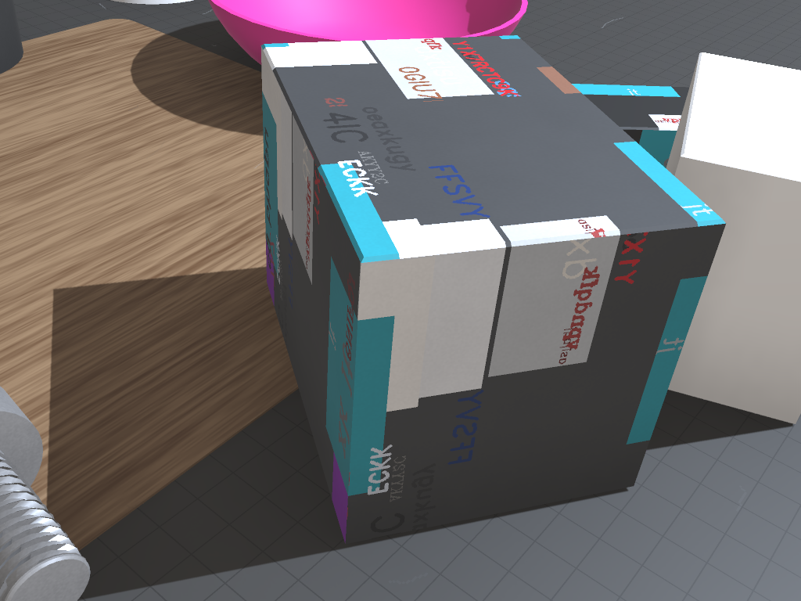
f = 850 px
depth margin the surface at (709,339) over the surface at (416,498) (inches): 2
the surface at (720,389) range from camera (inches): 11
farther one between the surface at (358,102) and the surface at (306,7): surface at (306,7)
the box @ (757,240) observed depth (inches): 10
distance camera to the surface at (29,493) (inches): 8
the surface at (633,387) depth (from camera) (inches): 9
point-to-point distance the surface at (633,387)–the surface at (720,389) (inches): 3
